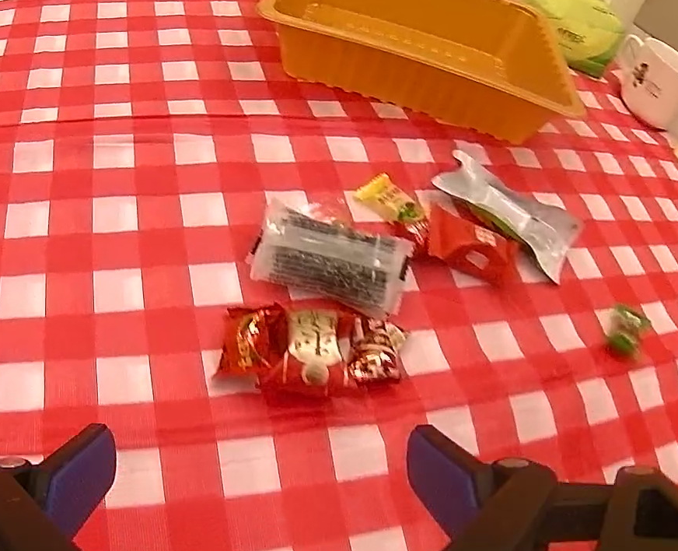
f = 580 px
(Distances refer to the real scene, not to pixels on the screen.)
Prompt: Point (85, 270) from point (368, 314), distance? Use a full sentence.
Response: Point (368, 314) lies at a distance from point (85, 270) of about 16.3 centimeters.

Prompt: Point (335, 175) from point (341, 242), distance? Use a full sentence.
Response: Point (341, 242) lies at a distance from point (335, 175) of about 9.0 centimeters.

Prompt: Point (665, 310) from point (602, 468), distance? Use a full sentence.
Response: Point (602, 468) lies at a distance from point (665, 310) of about 16.9 centimeters.

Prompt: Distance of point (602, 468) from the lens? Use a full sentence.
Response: From the viewpoint of this photo, point (602, 468) is 31.3 centimeters away.

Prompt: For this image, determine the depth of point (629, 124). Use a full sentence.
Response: From the look of it, point (629, 124) is 58.9 centimeters from the camera.

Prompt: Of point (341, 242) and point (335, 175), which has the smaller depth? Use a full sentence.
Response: Measured from the camera, the closer of point (341, 242) and point (335, 175) is point (341, 242).

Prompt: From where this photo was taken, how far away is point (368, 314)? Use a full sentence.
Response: Point (368, 314) sits 33.2 centimeters from the camera.

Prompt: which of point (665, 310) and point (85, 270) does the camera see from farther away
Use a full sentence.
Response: Of point (665, 310) and point (85, 270), the more distant from the viewpoint is point (665, 310).

